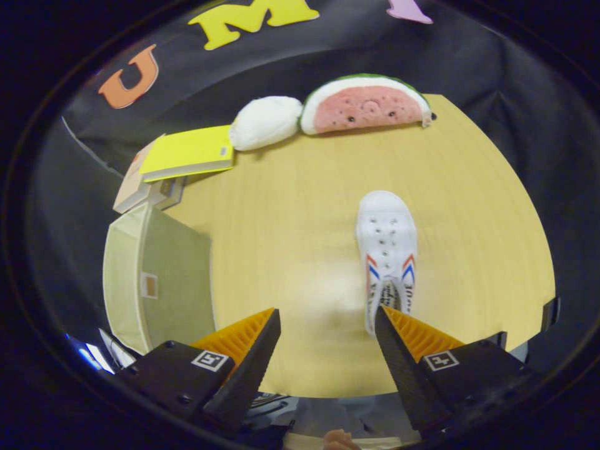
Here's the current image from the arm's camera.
### Estimate the distance from the camera to the yellow book @ 189,153.
[1] 42.3 cm
[2] 28.2 cm
1

### how far away is the white plush @ 264,122 from the camera in this shot
[1] 66.5 cm
[2] 21.9 cm
[3] 38.1 cm
3

### Please verify whether the lens is less than 14 cm from the watermelon-slice plush @ 365,107.
[1] No
[2] Yes
1

### Quick one: depth of the white canvas shoe @ 387,250?
[1] 23.6 cm
[2] 33.7 cm
1

